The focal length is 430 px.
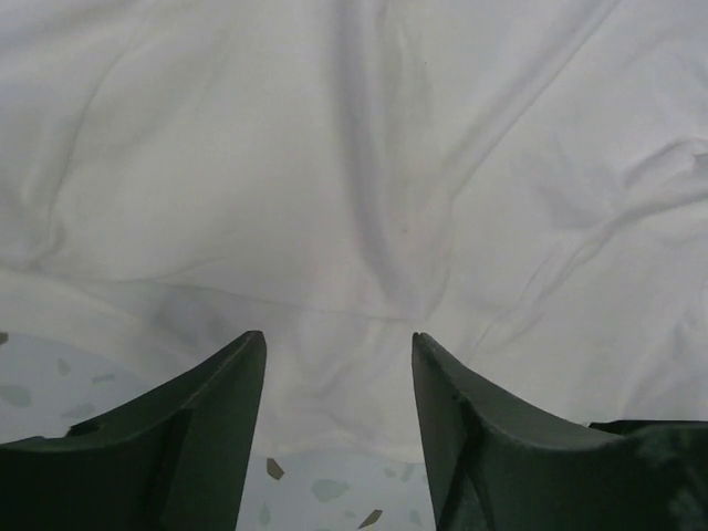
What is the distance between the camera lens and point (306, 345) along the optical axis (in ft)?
0.76

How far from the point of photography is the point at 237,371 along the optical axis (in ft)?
0.37

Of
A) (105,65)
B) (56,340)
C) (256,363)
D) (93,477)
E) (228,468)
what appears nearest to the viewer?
(93,477)

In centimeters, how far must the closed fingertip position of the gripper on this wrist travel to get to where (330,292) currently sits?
7.9

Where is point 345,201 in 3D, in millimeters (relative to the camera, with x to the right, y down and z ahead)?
(-8, -34, 216)

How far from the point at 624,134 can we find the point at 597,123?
20 mm

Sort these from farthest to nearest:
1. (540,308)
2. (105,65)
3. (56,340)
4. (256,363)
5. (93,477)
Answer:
1. (540,308)
2. (56,340)
3. (105,65)
4. (256,363)
5. (93,477)

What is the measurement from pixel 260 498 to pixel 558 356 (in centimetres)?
20.1

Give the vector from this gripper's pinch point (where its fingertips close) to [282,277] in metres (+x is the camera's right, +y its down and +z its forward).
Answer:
(-0.031, -0.020, 0.069)

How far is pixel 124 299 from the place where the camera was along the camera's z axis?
0.662 ft

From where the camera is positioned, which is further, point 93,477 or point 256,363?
point 256,363

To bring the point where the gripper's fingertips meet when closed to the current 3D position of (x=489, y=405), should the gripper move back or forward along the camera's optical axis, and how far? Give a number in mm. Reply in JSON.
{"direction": "back", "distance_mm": 63}

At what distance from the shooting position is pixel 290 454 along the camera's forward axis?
0.24m

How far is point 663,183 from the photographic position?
0.26 meters

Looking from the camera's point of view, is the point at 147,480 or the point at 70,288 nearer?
the point at 147,480

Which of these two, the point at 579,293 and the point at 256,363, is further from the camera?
the point at 579,293

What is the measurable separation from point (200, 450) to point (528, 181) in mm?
215

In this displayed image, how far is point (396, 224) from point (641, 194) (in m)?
0.16

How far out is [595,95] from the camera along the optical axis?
9.28 inches

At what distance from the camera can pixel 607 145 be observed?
0.25 metres

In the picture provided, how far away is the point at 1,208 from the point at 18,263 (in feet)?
0.08

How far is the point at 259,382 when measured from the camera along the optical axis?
13.9cm

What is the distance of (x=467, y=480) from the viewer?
77 mm

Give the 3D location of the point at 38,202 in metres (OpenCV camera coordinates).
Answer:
(-0.139, -0.028, 0.183)

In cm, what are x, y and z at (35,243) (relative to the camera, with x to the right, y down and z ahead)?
(-14.3, -1.1, 18.7)

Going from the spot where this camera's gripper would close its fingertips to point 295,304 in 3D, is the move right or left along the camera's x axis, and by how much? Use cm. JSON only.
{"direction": "left", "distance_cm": 2.6}

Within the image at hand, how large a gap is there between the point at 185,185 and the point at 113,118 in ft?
0.13
